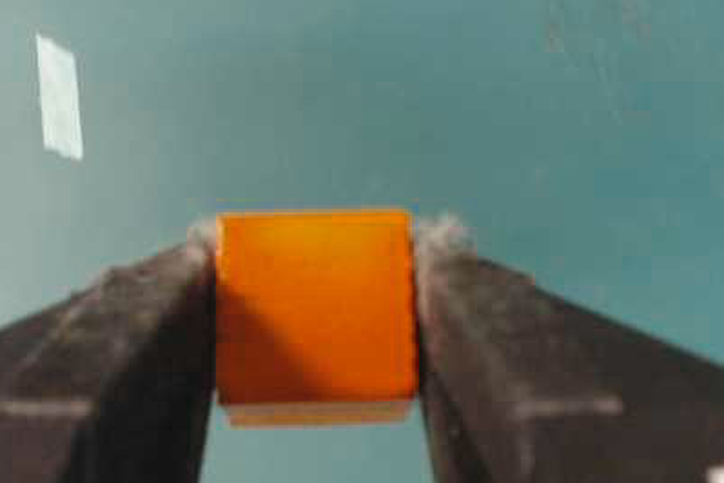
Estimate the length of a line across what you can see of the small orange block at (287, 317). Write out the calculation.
True span ≈ 2.5 cm
Edges: (218, 317), (412, 317)
Span in the image = 412 − 218 = 194 px
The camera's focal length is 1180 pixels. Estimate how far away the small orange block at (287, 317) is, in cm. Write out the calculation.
Distance = focal length × true span / span in the image = 1180 × 2.5 / 194 = 15.2 cm
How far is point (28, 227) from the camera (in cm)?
32.8
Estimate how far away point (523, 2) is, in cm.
34.3
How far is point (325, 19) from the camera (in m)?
0.346
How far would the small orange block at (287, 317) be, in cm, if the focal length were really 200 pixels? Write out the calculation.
Distance = focal length × true span / span in the image = 200 × 2.5 / 194 = 2.6 cm
